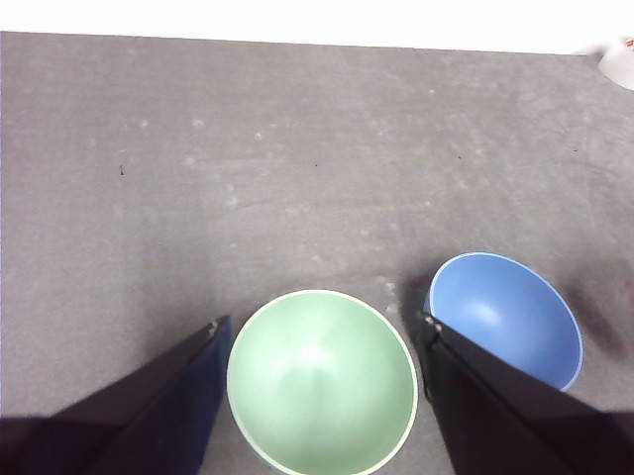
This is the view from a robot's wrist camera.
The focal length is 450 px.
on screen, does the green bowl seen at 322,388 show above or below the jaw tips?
below
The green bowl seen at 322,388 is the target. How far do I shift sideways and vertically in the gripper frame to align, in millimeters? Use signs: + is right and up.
[-2, -200]
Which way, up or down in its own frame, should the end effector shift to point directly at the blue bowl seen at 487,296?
down
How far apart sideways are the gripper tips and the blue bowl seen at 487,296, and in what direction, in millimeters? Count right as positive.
176
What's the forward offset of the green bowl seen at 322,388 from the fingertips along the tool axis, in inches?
8.7
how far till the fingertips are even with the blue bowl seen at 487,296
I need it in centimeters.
31.8
